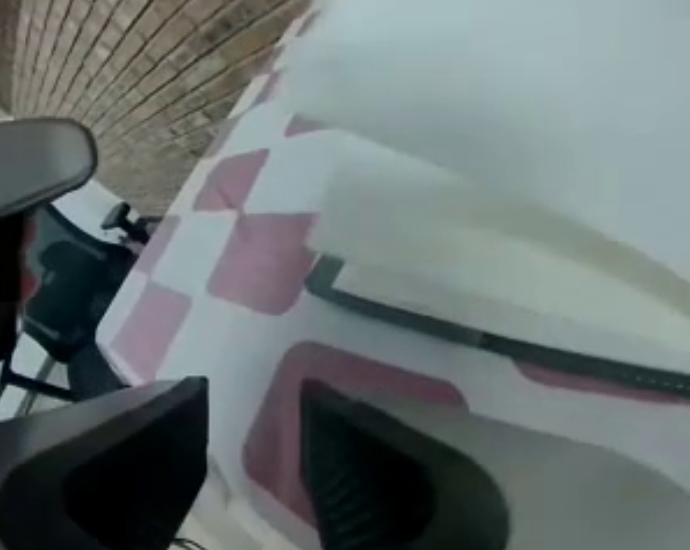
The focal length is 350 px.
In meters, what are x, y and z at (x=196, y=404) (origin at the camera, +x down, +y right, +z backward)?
(0.040, -0.042, -0.097)

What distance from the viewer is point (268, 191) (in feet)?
0.766

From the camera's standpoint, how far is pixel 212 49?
25.06 inches

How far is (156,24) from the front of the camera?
23.15 inches

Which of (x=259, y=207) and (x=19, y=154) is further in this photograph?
(x=259, y=207)

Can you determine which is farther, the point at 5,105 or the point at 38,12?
the point at 5,105

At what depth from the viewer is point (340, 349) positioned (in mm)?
149

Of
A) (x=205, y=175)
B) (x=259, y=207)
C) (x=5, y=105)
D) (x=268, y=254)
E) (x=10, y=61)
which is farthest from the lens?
(x=5, y=105)

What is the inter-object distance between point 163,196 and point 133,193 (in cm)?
39.0

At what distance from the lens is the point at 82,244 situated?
44.31 inches

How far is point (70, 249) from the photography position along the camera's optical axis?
1.103 metres

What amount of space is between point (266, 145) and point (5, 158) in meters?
0.221

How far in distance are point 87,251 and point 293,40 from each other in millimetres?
1249

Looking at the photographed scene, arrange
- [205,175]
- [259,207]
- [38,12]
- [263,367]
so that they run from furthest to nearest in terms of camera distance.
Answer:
[38,12]
[205,175]
[259,207]
[263,367]

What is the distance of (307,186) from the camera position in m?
0.212

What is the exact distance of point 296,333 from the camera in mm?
164

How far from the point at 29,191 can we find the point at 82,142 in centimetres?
2.4

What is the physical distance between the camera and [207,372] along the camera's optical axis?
0.589 feet

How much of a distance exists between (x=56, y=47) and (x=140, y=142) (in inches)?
19.87

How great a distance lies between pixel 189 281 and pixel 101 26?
2.980ft

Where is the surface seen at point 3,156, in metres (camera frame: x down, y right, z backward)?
(-0.029, -0.092, -0.063)

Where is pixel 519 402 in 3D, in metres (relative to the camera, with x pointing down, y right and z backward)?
(0.039, 0.053, -0.107)
